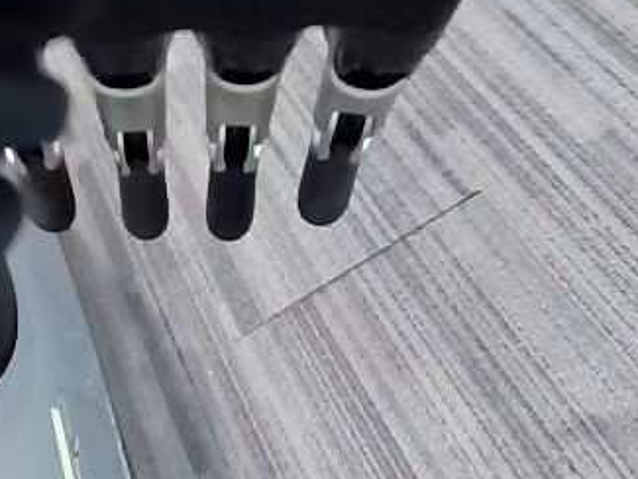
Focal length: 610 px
How far is the point at (114, 458) from where the picture was taken? Round it.
24 in

What's the distance to the point at (297, 350) from the camera position? Round it.
25 in

Identify the one closer to the camera: the point at (305, 324) or the point at (474, 409).
the point at (474, 409)

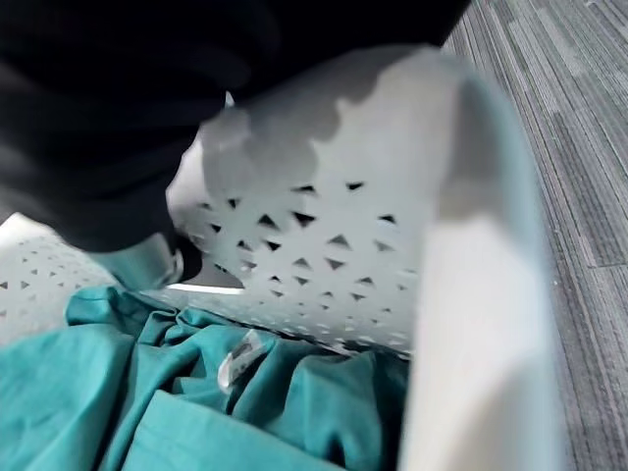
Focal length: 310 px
How far is the point at (396, 338) from where the picture was taken? Round it.
6 in

What's the distance to the point at (546, 438) from the camera position? Round it.
2 in

